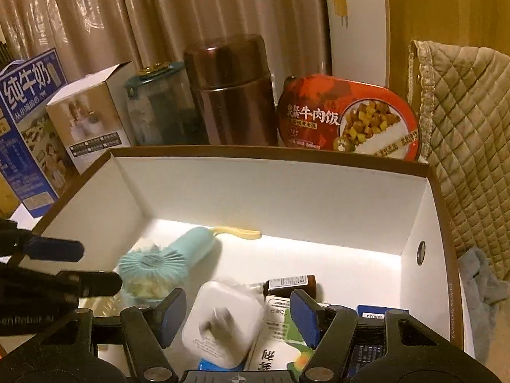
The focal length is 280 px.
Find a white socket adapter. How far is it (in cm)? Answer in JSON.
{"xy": [225, 317], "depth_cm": 19.1}
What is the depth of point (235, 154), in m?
0.24
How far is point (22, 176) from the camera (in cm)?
36.8
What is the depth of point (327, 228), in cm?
26.5
